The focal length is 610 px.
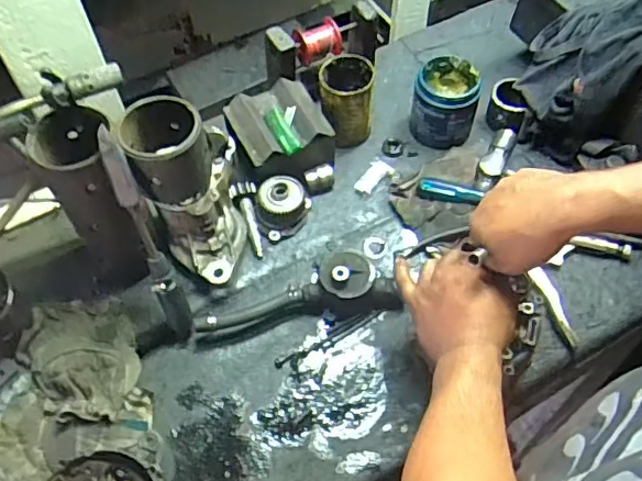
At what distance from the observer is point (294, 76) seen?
901 mm

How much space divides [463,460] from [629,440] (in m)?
0.128

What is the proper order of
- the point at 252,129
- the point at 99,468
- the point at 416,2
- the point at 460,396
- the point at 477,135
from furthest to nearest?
1. the point at 416,2
2. the point at 477,135
3. the point at 252,129
4. the point at 99,468
5. the point at 460,396

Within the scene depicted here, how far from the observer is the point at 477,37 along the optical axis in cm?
105.4

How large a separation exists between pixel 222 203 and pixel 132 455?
1.065 ft

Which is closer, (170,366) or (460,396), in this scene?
(460,396)

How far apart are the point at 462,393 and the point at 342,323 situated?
26.9 cm

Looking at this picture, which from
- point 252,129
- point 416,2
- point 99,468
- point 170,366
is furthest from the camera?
point 416,2

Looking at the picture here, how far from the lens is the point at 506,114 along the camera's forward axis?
892mm

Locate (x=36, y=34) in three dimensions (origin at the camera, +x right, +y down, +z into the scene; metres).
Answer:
(-0.385, -0.279, 0.832)

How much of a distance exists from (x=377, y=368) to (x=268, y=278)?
0.187 m

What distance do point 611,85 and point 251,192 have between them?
480mm

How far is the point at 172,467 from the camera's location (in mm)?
693

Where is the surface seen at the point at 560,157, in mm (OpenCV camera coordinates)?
(343, -119, 881)

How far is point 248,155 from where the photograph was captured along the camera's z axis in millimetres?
840

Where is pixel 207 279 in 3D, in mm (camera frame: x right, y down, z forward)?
(-144, 49, 777)

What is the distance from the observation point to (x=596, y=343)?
75.2 centimetres

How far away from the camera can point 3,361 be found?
2.443ft

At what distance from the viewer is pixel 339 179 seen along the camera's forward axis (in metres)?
0.908

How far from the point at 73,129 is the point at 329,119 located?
1.165 ft

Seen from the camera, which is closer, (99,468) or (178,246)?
(99,468)

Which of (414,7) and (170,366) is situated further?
(414,7)

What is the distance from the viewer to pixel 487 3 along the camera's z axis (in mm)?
1065
